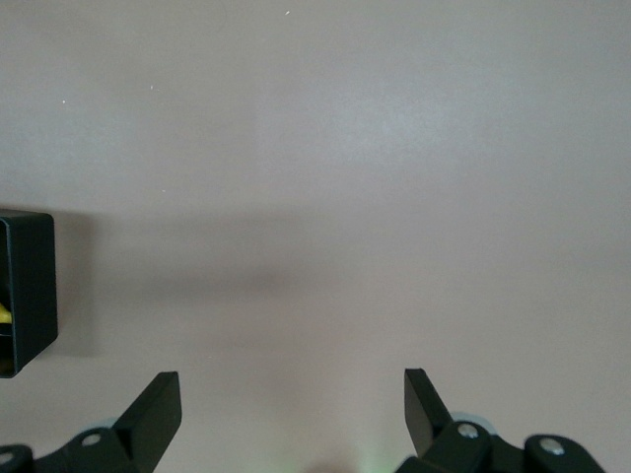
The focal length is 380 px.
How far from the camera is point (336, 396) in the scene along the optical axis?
26.13 inches

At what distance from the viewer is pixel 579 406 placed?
654 millimetres

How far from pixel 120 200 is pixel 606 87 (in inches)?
29.93

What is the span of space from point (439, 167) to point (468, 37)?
18.8 cm

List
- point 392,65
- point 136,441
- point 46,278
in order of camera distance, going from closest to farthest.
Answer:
point 136,441 → point 392,65 → point 46,278

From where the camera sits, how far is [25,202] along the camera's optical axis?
24.02 inches

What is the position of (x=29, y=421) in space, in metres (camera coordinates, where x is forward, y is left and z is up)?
(0.688, 0.525, -0.333)

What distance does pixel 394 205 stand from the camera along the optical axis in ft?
1.96

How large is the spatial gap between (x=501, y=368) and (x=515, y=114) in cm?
41.4

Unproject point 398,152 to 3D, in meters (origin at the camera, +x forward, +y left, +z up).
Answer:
(0.582, -0.123, 0.131)

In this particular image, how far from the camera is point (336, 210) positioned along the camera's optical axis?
0.60 metres

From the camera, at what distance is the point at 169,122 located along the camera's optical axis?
58.3cm

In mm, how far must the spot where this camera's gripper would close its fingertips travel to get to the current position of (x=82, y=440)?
81

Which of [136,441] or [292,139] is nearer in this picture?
[136,441]

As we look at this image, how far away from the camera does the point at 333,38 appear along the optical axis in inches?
21.82

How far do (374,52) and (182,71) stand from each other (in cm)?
28.6

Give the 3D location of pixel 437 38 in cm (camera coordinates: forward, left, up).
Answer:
(55.1, -17.3, 29.0)

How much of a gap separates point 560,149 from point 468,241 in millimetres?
194

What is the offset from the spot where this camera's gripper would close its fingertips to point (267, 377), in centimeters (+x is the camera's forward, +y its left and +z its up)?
(49.6, 7.6, -18.3)

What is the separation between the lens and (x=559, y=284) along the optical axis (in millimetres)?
614

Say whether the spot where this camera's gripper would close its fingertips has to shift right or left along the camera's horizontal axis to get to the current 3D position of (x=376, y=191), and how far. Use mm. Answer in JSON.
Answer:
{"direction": "right", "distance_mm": 101}

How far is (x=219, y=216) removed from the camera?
0.61 m

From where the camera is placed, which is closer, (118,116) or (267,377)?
(118,116)

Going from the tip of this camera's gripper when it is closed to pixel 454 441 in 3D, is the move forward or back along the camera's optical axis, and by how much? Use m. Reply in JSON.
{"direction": "back", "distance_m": 0.064}

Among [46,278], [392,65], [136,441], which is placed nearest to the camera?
[136,441]

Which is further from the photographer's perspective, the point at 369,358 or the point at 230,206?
the point at 369,358

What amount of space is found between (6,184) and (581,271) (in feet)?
3.07
